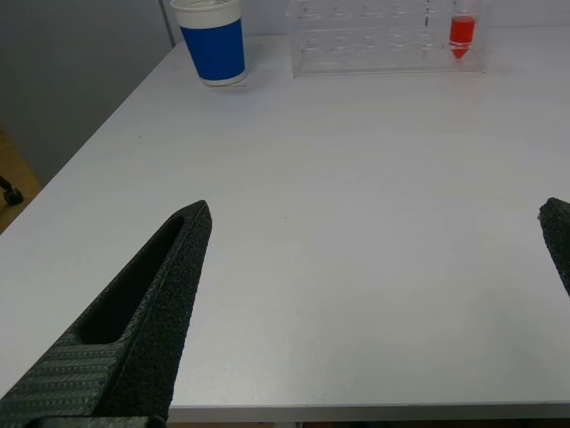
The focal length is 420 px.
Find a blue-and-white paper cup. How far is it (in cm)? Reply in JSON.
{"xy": [197, 17], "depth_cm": 46.1}
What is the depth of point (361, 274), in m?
0.28
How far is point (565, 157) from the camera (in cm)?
36.2
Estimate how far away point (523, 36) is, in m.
0.59
